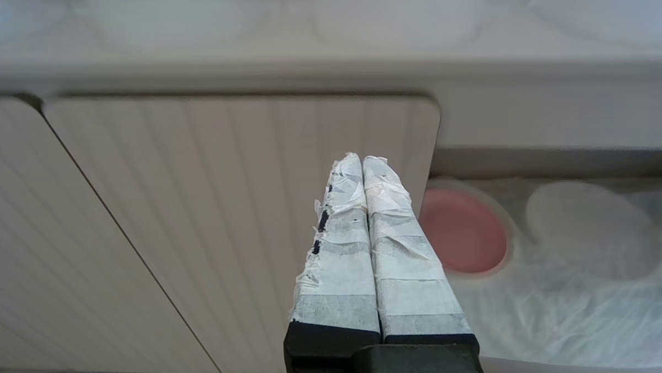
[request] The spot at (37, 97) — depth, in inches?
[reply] 13.9 in.
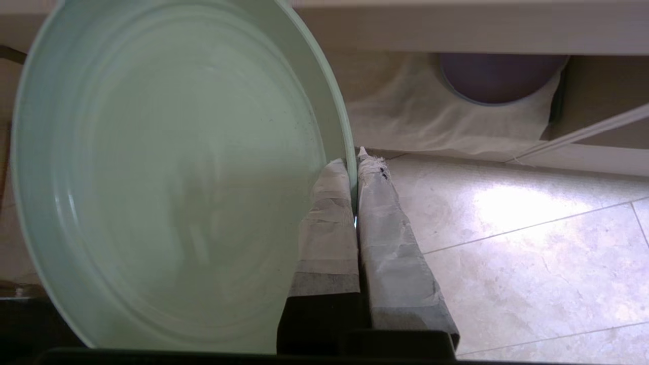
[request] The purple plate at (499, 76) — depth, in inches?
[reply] 21.8 in.
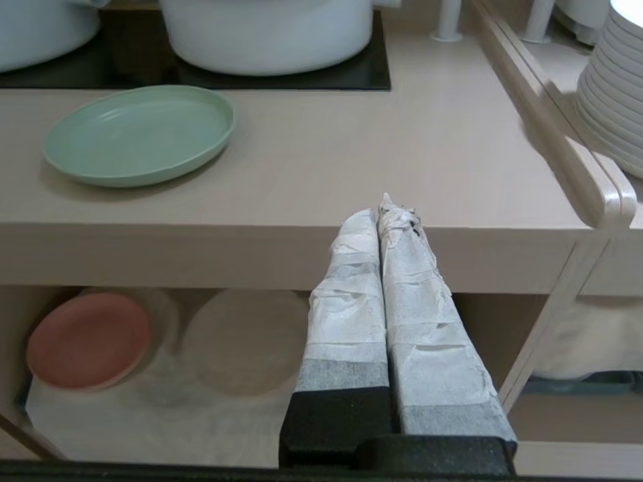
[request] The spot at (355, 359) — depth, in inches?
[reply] 3.2 in.
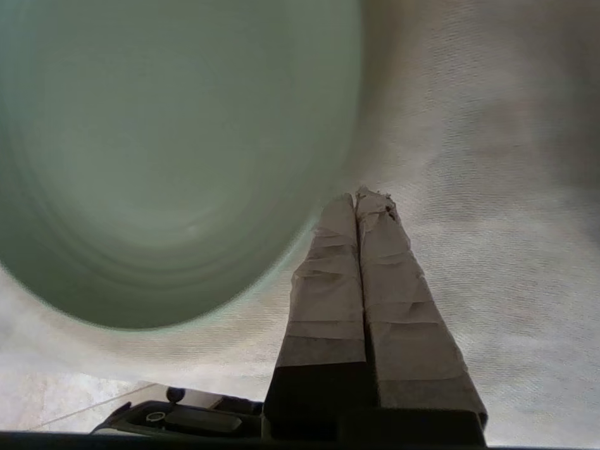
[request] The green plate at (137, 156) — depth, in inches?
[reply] 6.9 in.
